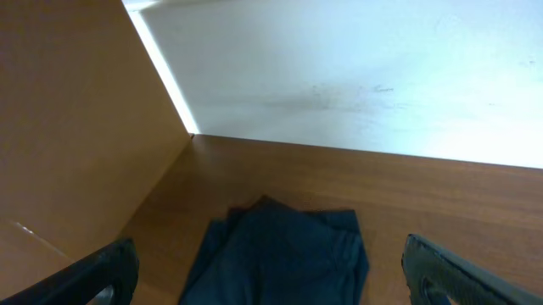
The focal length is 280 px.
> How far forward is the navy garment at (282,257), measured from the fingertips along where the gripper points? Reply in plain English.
274 millimeters ahead.
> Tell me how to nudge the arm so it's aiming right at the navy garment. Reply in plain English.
You'd go 17 millimeters right and 296 millimeters down.
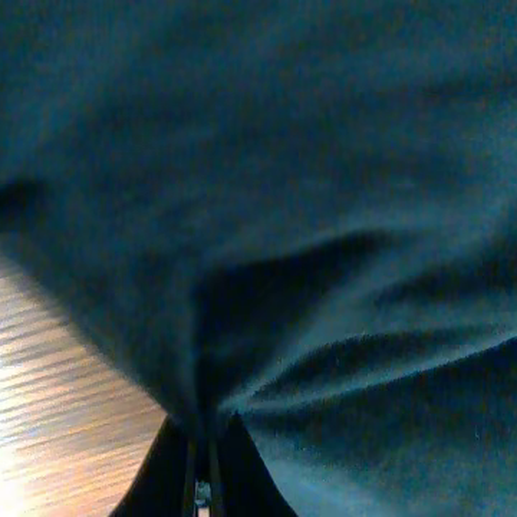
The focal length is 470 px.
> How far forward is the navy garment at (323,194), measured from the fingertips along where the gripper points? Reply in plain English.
14 millimeters ahead.
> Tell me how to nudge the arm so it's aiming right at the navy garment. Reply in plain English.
You'd go 23 millimeters right and 44 millimeters up.
